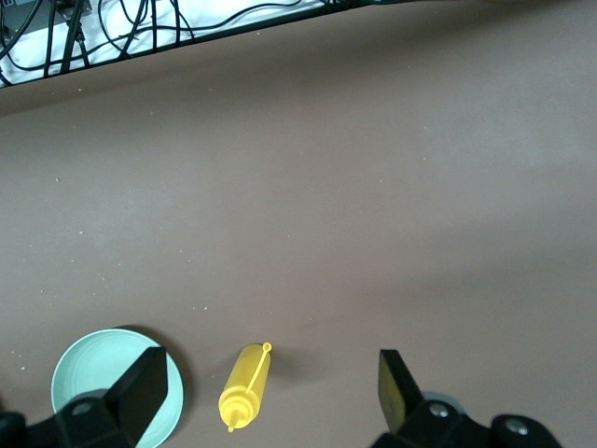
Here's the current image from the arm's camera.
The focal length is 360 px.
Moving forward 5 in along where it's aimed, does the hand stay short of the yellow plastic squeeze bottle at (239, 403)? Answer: yes
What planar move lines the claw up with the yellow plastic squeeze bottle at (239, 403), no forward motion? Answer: 2.2 in left / 6.6 in down
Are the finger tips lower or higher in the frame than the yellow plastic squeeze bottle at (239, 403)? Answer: higher
